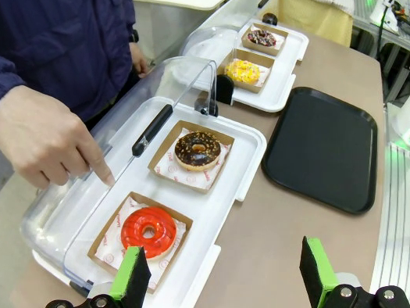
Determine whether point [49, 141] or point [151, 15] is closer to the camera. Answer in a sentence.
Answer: Point [49, 141] is nearer.
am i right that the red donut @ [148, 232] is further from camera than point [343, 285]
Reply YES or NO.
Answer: YES
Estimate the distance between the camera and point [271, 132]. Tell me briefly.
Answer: Looks like 65.4 centimetres.
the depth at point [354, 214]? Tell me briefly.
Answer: Around 52.3 centimetres.
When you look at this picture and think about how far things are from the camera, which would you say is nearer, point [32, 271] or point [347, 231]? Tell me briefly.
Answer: Going with point [32, 271].
